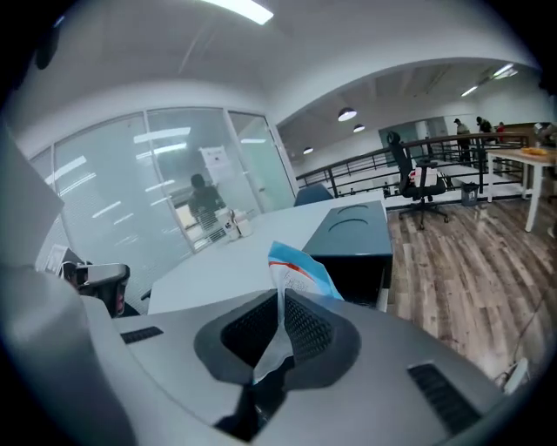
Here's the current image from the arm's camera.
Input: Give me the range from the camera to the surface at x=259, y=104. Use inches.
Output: The camera is 69.5 in from the surface at x=259, y=104.
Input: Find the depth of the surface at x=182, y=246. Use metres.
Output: 1.005 m, roughly.
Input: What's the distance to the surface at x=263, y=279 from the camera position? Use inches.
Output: 12.0 in.
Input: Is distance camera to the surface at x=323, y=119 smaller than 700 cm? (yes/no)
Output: Yes.
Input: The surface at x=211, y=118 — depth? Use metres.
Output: Roughly 1.233 m from the viewpoint.
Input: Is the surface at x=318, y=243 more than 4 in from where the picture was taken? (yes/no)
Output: Yes.
